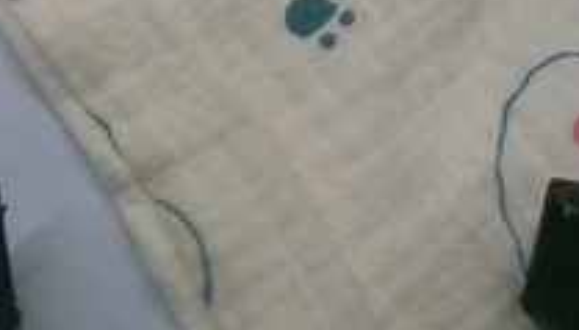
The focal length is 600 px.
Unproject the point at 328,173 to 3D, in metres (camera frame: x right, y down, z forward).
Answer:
(0.007, 0.002, 0.109)

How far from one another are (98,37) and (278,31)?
0.036m

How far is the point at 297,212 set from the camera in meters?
0.104

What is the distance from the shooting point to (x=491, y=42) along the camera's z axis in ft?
0.422

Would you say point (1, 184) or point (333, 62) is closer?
point (1, 184)

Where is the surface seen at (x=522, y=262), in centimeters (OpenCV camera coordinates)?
(3.9, 1.7, 10.5)

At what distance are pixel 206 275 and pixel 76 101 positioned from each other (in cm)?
4.2

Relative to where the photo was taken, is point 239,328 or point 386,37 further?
point 386,37

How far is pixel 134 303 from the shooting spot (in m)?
0.093

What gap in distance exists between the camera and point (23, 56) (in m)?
0.114

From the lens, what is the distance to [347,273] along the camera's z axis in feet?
0.328

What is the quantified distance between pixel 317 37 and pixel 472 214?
4.6cm

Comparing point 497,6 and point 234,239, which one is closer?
point 234,239

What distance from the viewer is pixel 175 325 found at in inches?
3.62

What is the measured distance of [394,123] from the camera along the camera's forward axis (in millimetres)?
116

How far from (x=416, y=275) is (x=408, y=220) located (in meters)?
0.010

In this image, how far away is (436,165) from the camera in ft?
0.369

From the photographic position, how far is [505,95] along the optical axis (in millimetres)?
122

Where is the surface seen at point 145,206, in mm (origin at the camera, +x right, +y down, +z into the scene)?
(-25, 7, 101)
